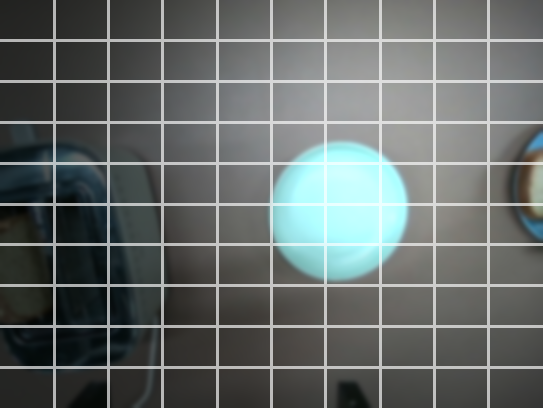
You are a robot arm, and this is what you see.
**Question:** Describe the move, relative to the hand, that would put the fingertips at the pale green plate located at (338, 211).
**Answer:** right: 0.141 m, then up: 0.073 m, then forward: 0.417 m

